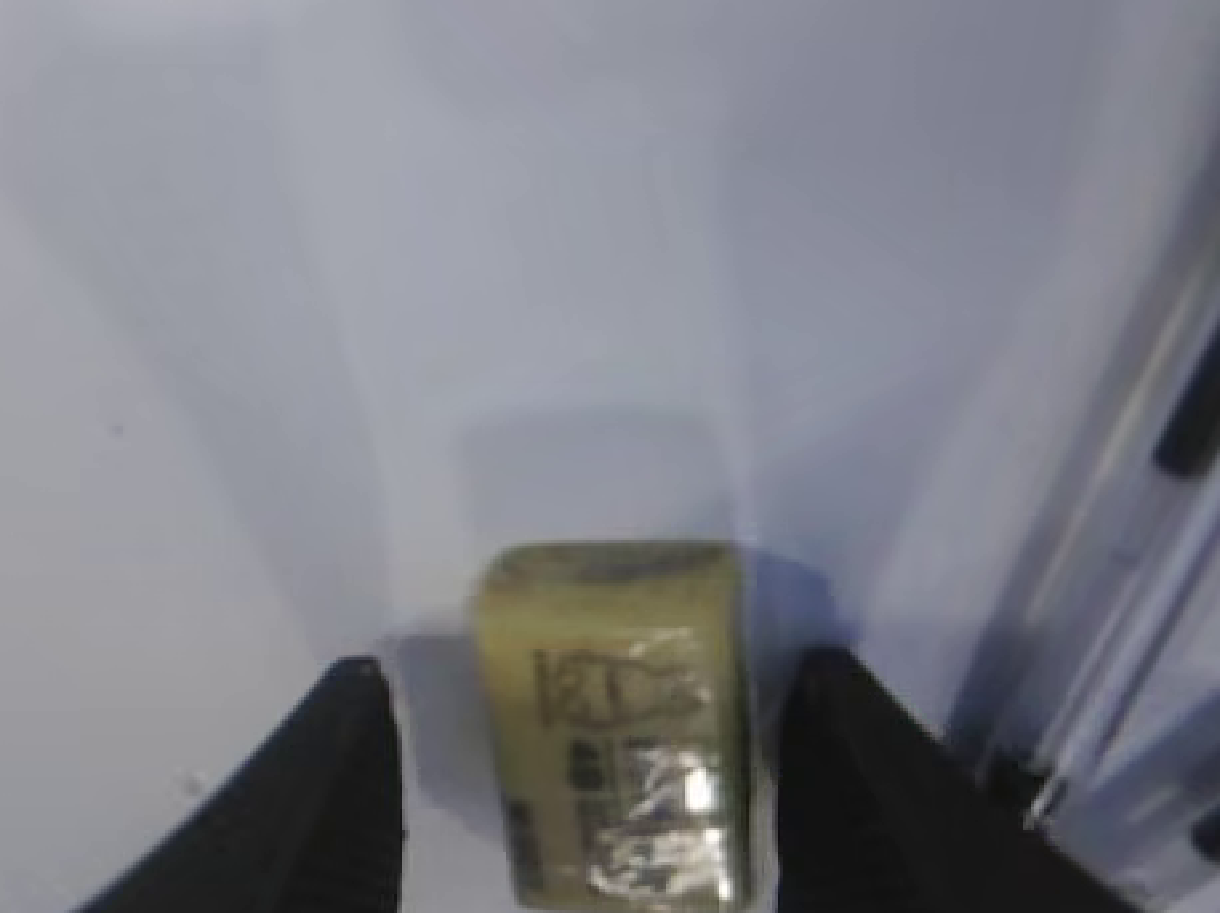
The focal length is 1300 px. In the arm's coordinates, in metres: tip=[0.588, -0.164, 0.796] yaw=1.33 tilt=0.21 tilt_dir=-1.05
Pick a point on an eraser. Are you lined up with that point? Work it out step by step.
Eraser: at (619, 738)
Spot straight below the gripper: (584, 692)
Offset right in the image ≈ 0.004 m
Offset up in the image ≈ 0.004 m
Image right, in the arm's axes = (cos(yaw), sin(yaw)) = (cos(1.33), sin(1.33)) = (0.238, 0.971)
Image up, in the arm's axes = (-sin(yaw), cos(yaw)) = (-0.971, 0.238)
Move = offset right · image right + offset up · image up = 0.004 · (0.238, 0.971) + 0.004 · (-0.971, 0.238) = (-0.003, 0.005) m
Target = tip + move = (0.588, -0.164) + (-0.003, 0.005) = (0.585, -0.159) m
Distance to move = √((-0.003)² + 0.005²) = 0.006 m
Lined up (within 0.02 m)? 0.006 < 0.02, so yes
